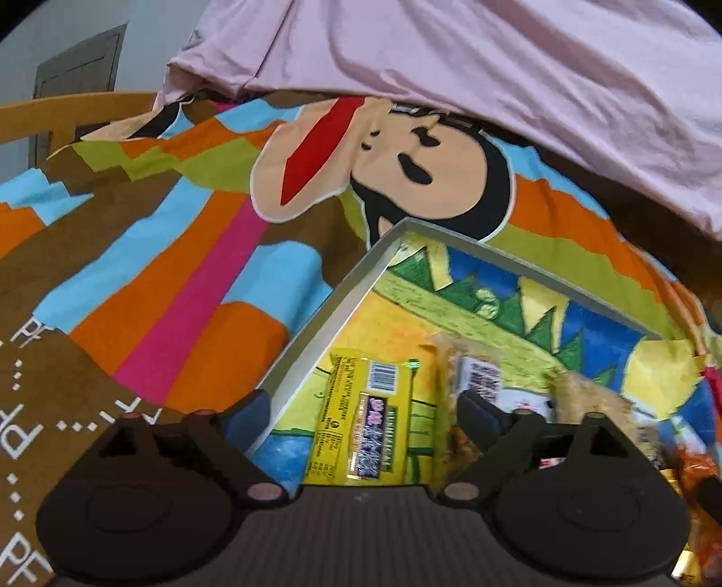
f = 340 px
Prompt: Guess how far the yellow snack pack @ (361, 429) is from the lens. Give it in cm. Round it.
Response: 18 cm from the camera.

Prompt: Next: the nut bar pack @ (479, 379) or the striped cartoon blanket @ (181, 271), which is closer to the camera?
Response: Looks like the nut bar pack.

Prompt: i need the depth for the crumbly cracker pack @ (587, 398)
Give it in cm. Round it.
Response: I'd estimate 18 cm.

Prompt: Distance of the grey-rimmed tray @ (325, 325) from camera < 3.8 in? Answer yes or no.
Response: no

